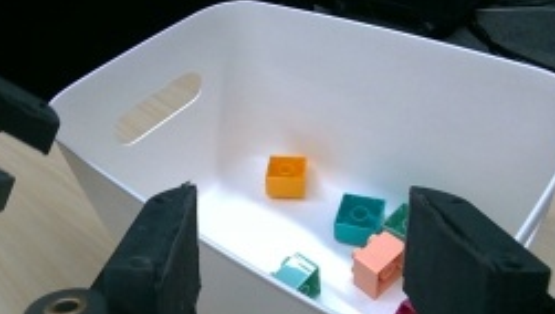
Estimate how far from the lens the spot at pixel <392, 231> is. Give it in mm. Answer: 337 mm or so.
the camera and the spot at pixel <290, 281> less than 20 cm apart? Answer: Nope
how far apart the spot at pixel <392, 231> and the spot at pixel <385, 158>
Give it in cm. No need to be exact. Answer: That's roughly 6 cm.
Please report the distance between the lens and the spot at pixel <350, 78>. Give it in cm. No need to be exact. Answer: Roughly 34 cm.
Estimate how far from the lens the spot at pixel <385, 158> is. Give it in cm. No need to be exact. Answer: Roughly 36 cm from the viewpoint.
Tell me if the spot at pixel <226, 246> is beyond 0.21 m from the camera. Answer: Yep
